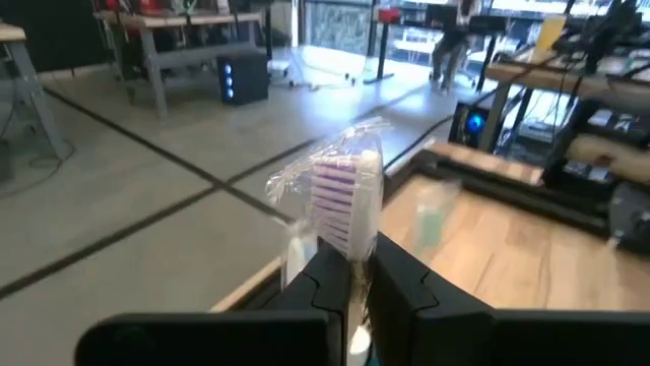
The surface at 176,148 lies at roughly 101.0 inches from the camera.
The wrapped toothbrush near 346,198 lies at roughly 3.3 inches from the camera.
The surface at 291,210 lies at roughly 76.1 inches from the camera.
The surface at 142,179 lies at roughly 85.6 inches from the camera.
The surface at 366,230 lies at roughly 3.3 inches from the camera.
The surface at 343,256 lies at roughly 3.3 inches from the camera.
